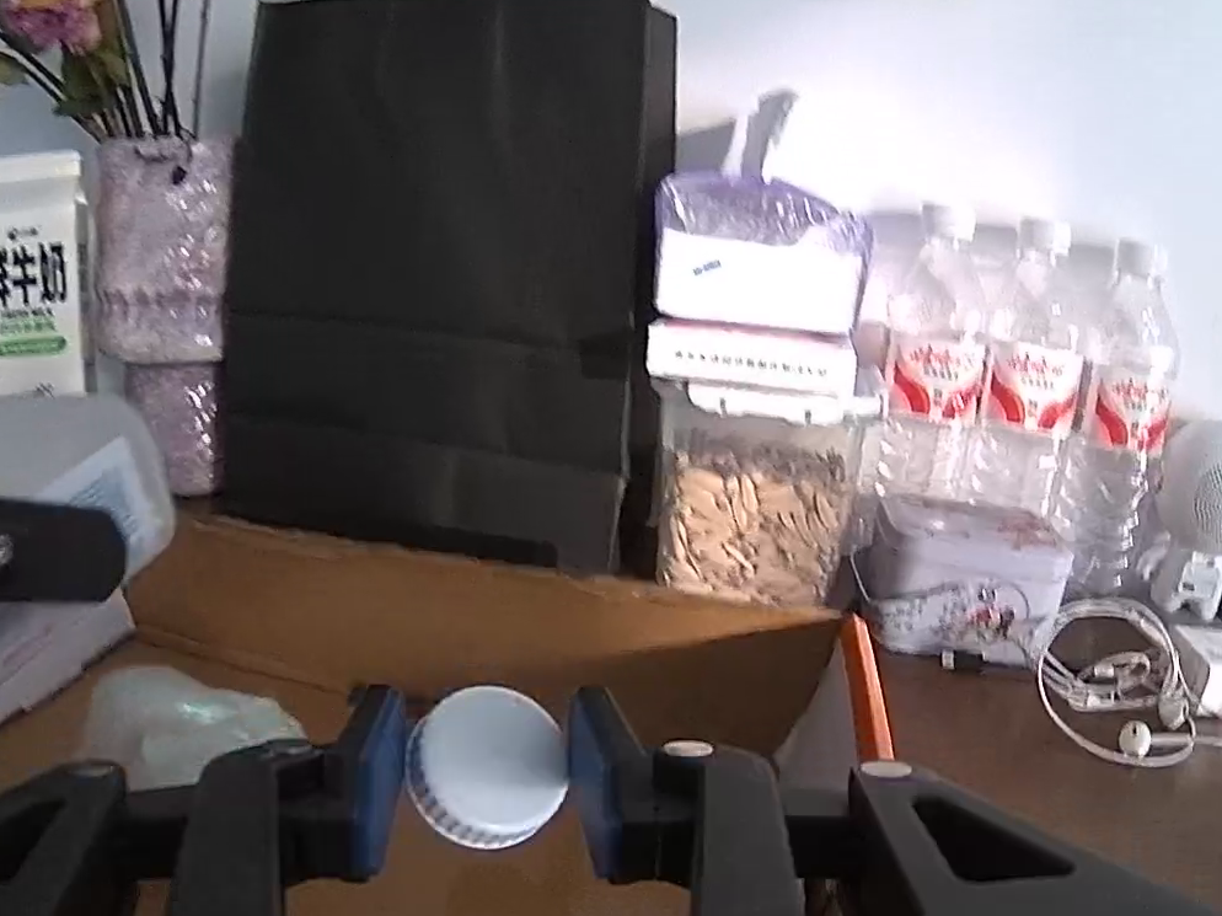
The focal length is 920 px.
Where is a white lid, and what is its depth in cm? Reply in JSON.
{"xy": [487, 756], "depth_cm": 12.2}
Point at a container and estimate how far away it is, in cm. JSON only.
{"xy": [973, 579], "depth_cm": 41.4}
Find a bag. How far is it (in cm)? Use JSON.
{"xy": [446, 169], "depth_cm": 48.5}
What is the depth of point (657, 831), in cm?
9.1
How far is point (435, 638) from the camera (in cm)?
35.7
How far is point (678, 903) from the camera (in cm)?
26.4
